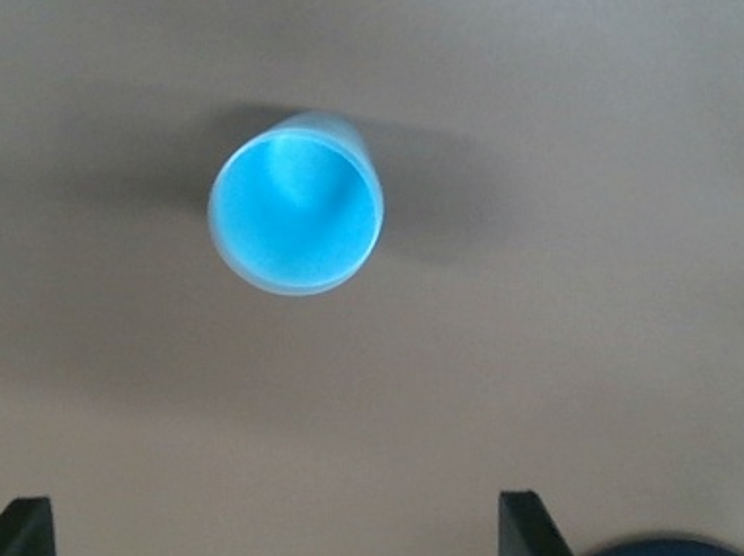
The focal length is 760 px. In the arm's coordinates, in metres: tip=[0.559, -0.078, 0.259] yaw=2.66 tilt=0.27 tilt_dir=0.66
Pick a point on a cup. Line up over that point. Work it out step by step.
Cup: pixel (295, 209)
Spot straight below the gripper: (360, 163)
Error right in the image ~ -0.035 m
Error up in the image ~ -0.025 m
Image right, in the arm's axes = (cos(yaw), sin(yaw)) = (cos(2.66), sin(2.66)) = (-0.886, 0.463)
Image up, in the arm's axes = (-sin(yaw), cos(yaw)) = (-0.463, -0.886)
Move = error right * image right + error up * image up = -0.035 * (-0.886, 0.463) + (-0.025) * (-0.463, -0.886) = (0.043, 0.006) m
New position = tip + move = (0.559, -0.078) + (0.043, 0.006) = (0.602, -0.072) m
Length of the move = sqrt(0.043**2 + 0.006**2) = 0.043 m
Lined up before moving (within 0.02 m)? 0.043 >= 0.02, so no
